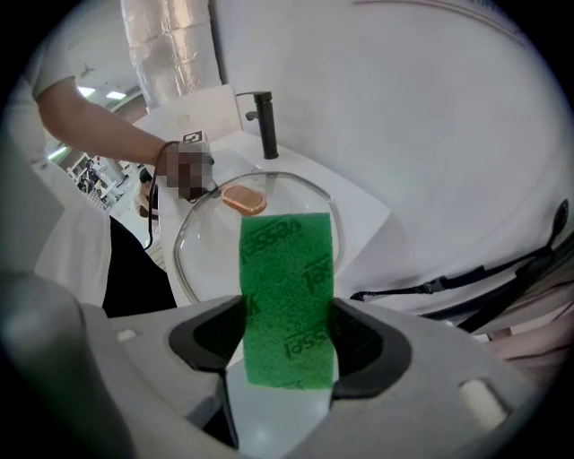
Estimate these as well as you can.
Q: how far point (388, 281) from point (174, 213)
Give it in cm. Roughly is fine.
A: 60cm
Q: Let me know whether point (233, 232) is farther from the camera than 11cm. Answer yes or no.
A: yes
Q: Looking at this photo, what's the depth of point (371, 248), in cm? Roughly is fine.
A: 33cm
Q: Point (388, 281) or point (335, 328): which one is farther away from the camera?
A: point (388, 281)
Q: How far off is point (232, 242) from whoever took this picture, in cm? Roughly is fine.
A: 24cm
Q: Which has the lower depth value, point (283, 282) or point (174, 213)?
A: point (283, 282)
